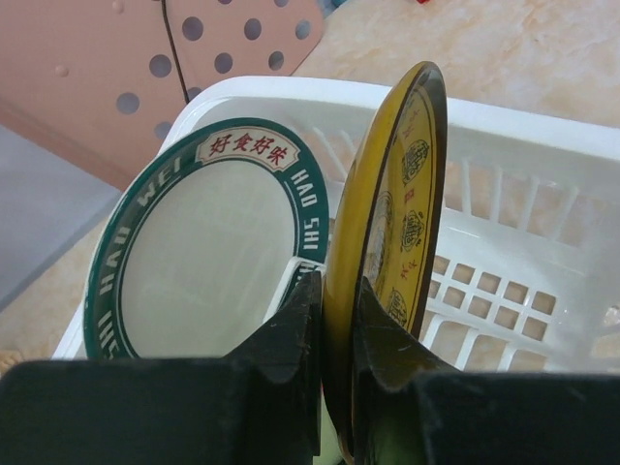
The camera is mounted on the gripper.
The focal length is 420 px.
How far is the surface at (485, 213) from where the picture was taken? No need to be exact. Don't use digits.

twenty-nine centimetres

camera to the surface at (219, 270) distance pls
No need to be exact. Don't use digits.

twenty-nine centimetres

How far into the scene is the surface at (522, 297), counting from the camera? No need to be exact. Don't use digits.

thirty centimetres

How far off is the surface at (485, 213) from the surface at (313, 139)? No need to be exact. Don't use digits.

thirteen centimetres

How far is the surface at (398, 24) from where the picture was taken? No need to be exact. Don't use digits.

forty-three centimetres

